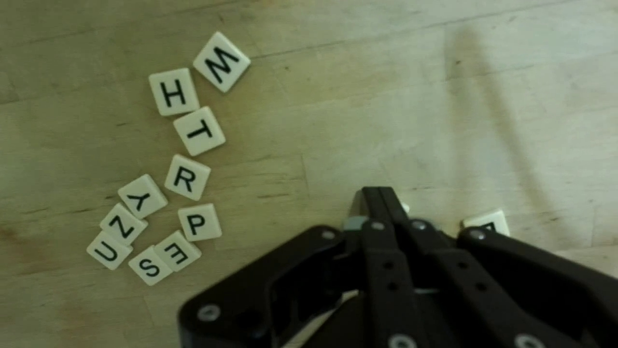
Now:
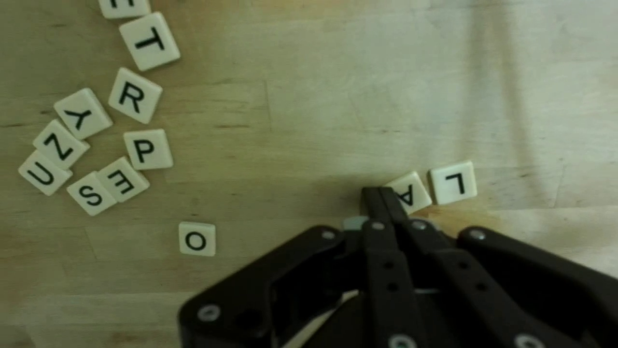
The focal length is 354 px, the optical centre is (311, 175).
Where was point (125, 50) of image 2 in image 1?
[178, 140]
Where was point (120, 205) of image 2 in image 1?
[176, 274]
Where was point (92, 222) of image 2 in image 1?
[150, 291]
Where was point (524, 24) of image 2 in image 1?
[536, 84]
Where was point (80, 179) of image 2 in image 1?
[140, 253]
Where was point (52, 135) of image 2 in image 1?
[116, 217]
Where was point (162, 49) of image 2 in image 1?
[210, 136]
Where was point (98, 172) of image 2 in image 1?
[156, 246]
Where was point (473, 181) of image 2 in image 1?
[506, 228]
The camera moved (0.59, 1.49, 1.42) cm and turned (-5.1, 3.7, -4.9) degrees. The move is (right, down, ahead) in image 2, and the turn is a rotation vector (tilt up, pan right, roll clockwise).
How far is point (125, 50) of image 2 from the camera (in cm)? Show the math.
Same point in image 1: (178, 140)
Lens distortion: small
Corrected for the turn = (178, 140) rotated by (5.1, -3.7, 4.9) degrees = (154, 94)
Shift in y = 94 − 50 = 44 px
Pixels from centre = 94 − 175 = -81 px
Depth = (focal length × move down − pixels from centre × move ahead) ÷ shift = (354 × 1.49 − (-81) × 1.42) ÷ 44 = (527.46 − (-115.02)) ÷ 44 = 642.48 ÷ 44 = 14.6 cm
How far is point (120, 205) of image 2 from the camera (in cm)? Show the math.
Same point in image 1: (176, 274)
Lens distortion: small
Corrected for the turn = (176, 274) rotated by (5.1, -3.7, 4.9) degrees = (145, 230)
Shift in x = 145 − 120 = 25 px
Pixels from centre = 145 − 311 = -166 px
Depth = (focal length × move right − pixels from centre × move ahead) ÷ shift = (354 × 0.59 − (-166) × 1.42) ÷ 25 = (208.86 − (-235.72)) ÷ 25 = 444.58 ÷ 25 = 17.8 cm
